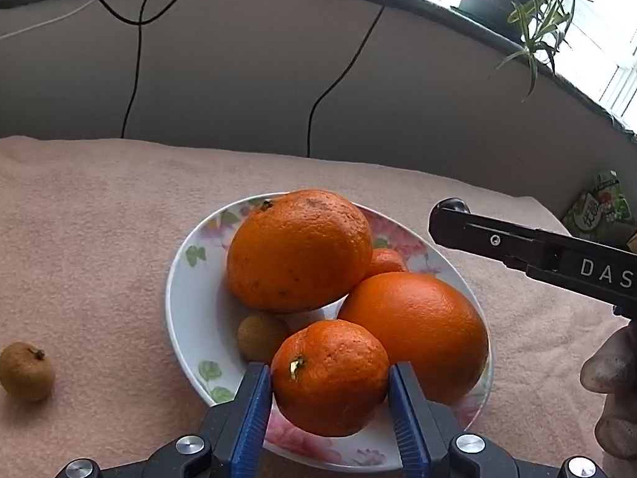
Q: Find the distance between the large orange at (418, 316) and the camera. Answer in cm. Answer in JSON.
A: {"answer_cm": 15.4}
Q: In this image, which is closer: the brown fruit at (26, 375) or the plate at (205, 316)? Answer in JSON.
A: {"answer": "brown fruit"}
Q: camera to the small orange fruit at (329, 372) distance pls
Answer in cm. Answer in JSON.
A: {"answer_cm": 11.1}
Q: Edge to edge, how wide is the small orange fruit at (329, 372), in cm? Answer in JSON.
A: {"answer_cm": 3.6}
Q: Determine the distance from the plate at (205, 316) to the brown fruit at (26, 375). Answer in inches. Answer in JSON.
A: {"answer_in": 3.6}
